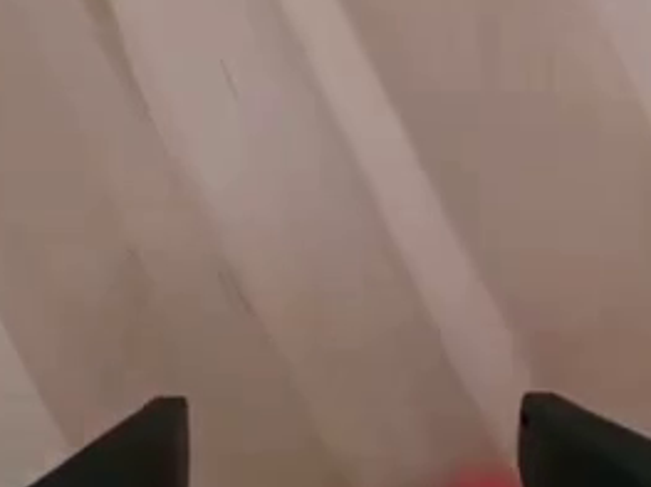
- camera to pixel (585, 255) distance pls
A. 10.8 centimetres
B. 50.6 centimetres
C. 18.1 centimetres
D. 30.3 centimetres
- C.
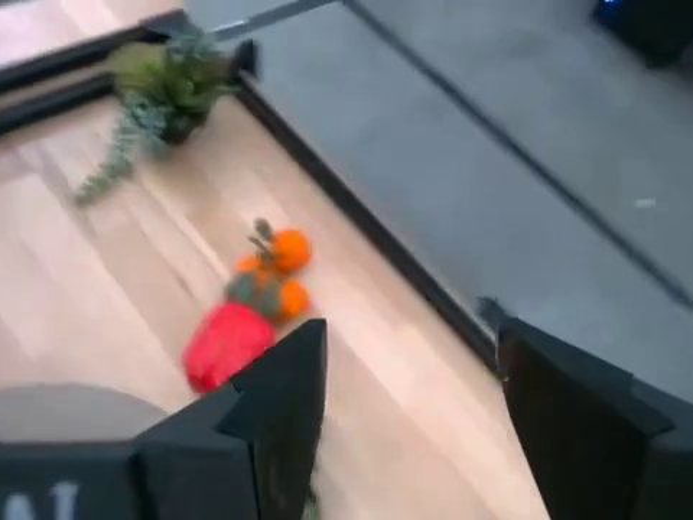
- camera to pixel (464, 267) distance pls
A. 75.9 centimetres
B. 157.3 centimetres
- B.
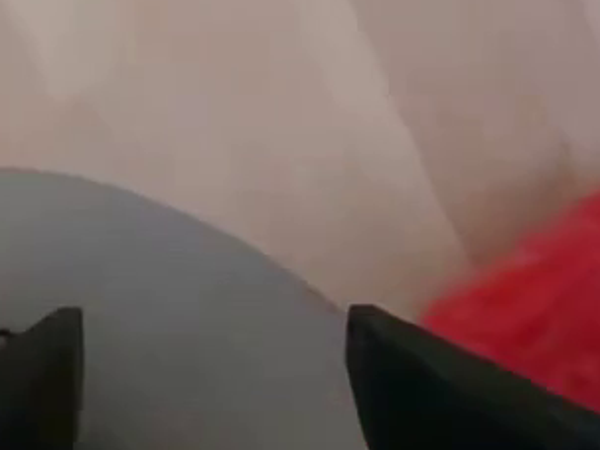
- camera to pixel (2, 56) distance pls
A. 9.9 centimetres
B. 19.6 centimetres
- B.
